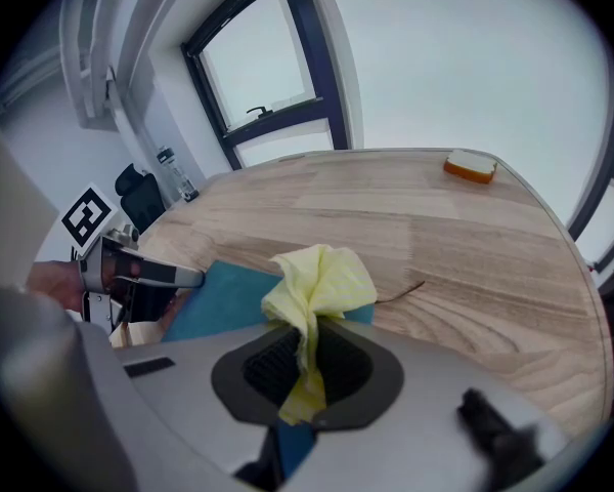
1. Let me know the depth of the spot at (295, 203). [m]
0.269 metres
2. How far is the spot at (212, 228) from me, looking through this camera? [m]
0.305 metres
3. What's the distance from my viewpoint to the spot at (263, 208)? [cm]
29.2 centimetres
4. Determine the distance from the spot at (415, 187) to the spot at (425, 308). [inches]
7.8 inches
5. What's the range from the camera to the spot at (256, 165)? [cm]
61.5 centimetres
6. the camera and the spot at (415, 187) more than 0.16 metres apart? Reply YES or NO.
YES
